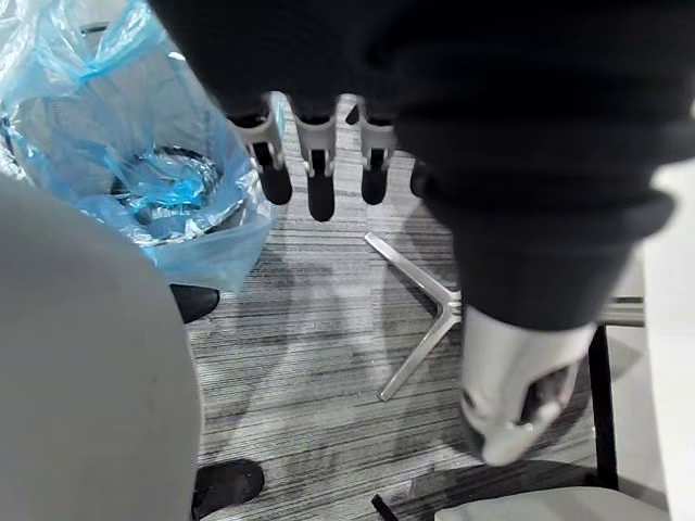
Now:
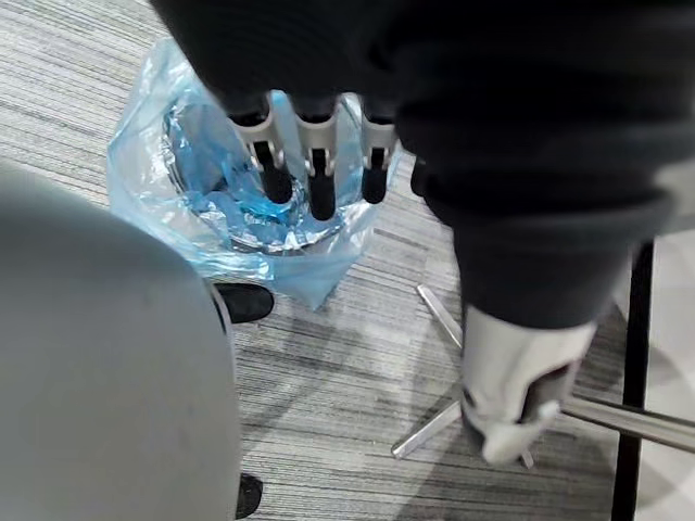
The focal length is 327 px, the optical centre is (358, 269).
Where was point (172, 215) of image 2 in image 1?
hidden
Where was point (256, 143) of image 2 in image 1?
on the gripper
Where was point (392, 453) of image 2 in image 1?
[379, 397]
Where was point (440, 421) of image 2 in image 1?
[417, 356]
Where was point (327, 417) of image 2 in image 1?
[308, 385]
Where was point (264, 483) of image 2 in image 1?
[264, 461]
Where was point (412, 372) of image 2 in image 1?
[379, 320]
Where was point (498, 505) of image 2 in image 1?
hidden
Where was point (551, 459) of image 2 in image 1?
hidden
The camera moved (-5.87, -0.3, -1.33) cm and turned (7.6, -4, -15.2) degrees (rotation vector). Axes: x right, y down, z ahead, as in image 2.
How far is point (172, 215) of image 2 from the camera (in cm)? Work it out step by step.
Match in image 1: hidden, so can't triangulate
Estimated depth ≈ 29.5 cm
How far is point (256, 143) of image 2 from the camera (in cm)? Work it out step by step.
Match in image 1: it moves with the camera, so can't triangulate
Estimated depth ≈ 13.5 cm
